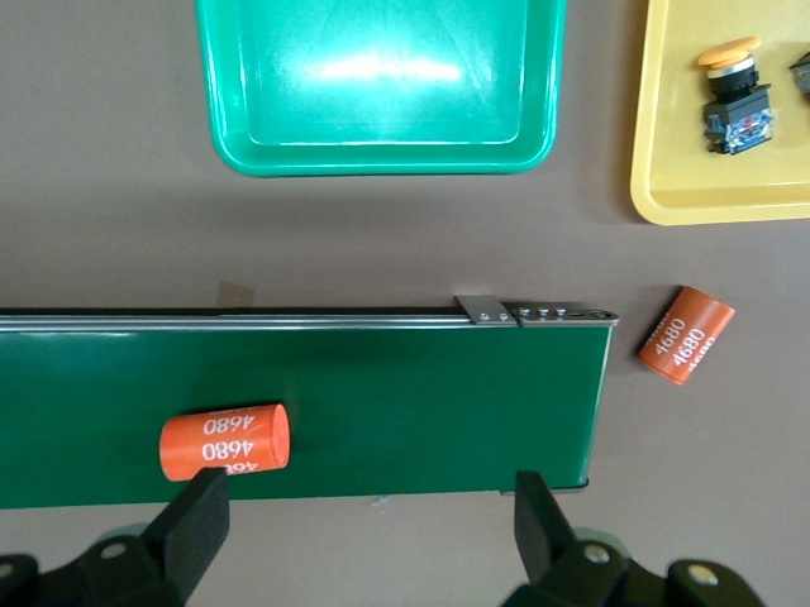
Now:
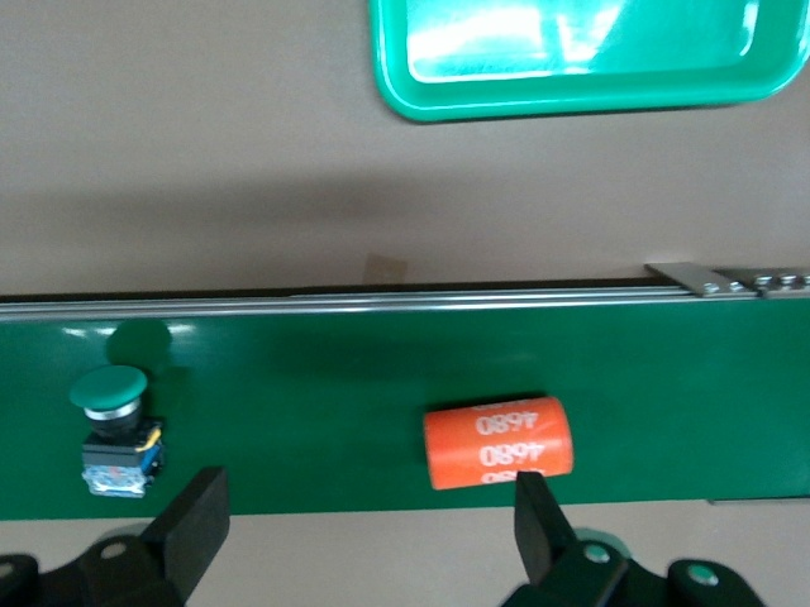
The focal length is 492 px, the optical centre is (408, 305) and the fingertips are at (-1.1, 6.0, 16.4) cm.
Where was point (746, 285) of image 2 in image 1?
[513, 315]
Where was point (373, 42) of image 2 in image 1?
[211, 113]
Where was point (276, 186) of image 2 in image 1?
[136, 222]
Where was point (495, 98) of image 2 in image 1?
[314, 160]
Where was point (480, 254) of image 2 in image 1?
[313, 284]
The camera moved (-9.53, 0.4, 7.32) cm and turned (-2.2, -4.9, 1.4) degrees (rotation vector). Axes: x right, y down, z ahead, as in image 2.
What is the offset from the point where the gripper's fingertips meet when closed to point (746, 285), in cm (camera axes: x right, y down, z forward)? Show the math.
In image 1: (513, 315)
Lens distortion: small
With the camera's turn undone = (513, 315) rotated by (2.2, 4.9, -1.4) degrees = (558, 293)
Disparity in x = 558 − 746 = -188 px
Pixels from centre = 558 − 408 = 150 px
Depth = (focal length × move right − pixels from centre × move ahead) ÷ disparity = (492 × (-9.53) − 150 × 7.32) ÷ (-188) = (-4688.76 − 1098) ÷ (-188) = -5786.76 ÷ (-188) = 30.8 cm
Right of the camera ≈ 21.5 cm
Down from the camera ≈ -1.3 cm
Offset = (right, down, depth) − fingertips = (21.5, -1.3, 30.8) − (-1.1, 6.0, 16.4) = (22.6, -7.3, 14.4) cm
If I closed now, would that point be between the fingertips? no
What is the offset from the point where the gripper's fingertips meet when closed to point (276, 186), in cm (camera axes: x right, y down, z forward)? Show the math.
In image 1: (136, 222)
Lens distortion: small
With the camera's turn undone = (136, 222) rotated by (2.2, 4.9, -1.4) degrees = (185, 212)
Disparity in x = 185 − 276 = -91 px
Pixels from centre = 185 − 408 = -223 px
Depth = (focal length × move right − pixels from centre × move ahead) ÷ disparity = (492 × (-9.53) − (-223) × 7.32) ÷ (-91) = (-4688.76 − (-1632.36)) ÷ (-91) = -3056.4 ÷ (-91) = 33.6 cm
Right of the camera = (x − centre x) × depth ÷ focal length = (276 − 408) × 33.6 ÷ 492 = -9.0 cm
Down from the camera = (y − centre y) × depth ÷ focal length = (186 − 305) × 33.6 ÷ 492 = -8.1 cm
Offset = (right, down, depth) − fingertips = (-9.0, -8.1, 33.6) − (-1.1, 6.0, 16.4) = (-7.9, -14.1, 17.2) cm
If I closed now, would that point be between the fingertips? no
